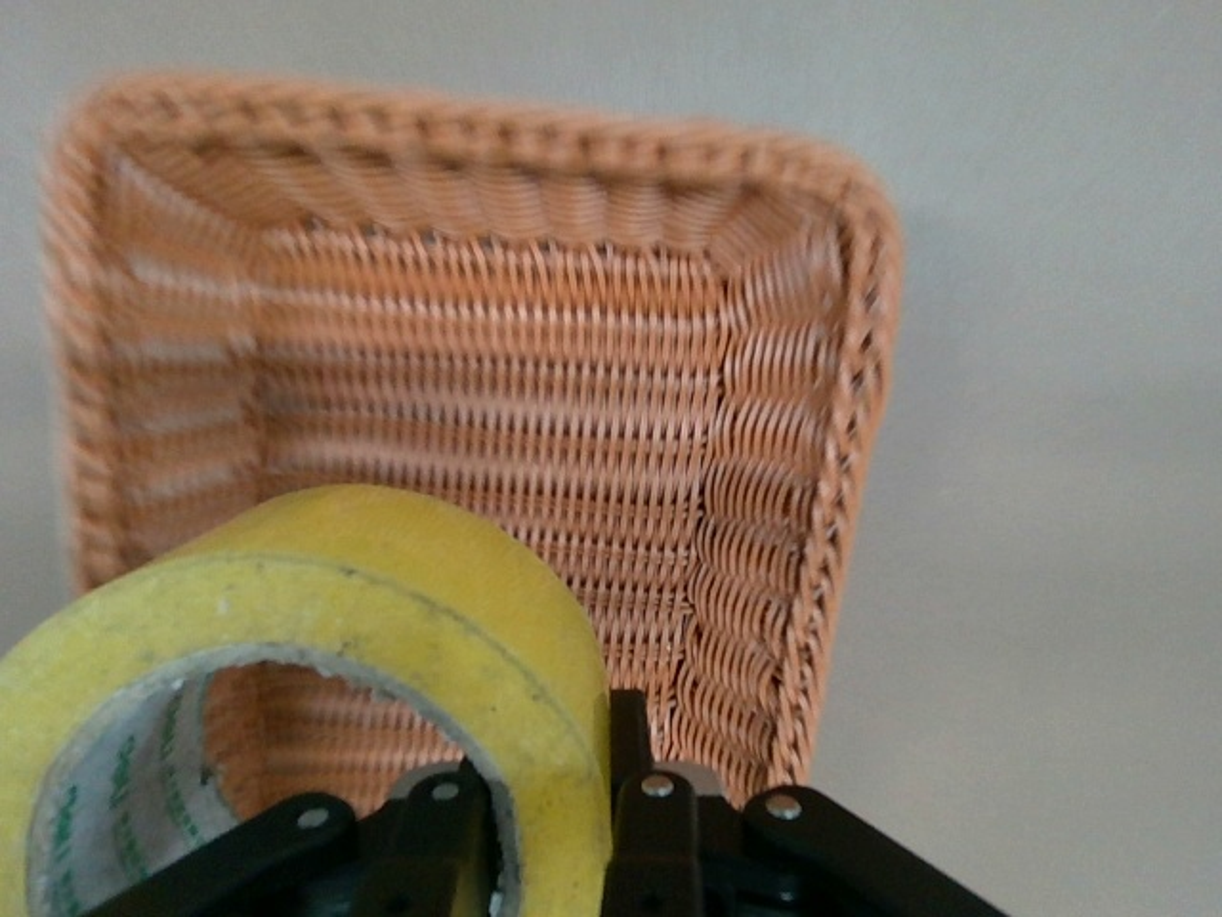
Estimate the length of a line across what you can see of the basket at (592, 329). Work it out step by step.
Physical size ≈ 24.4 cm
Edge pixels: (53, 323), (859, 488)
Size in pixels = √((859 - 53)² + (488 - 323)²) = 823 px
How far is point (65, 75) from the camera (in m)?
0.246
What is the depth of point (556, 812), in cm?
12.2
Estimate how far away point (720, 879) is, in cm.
10.7
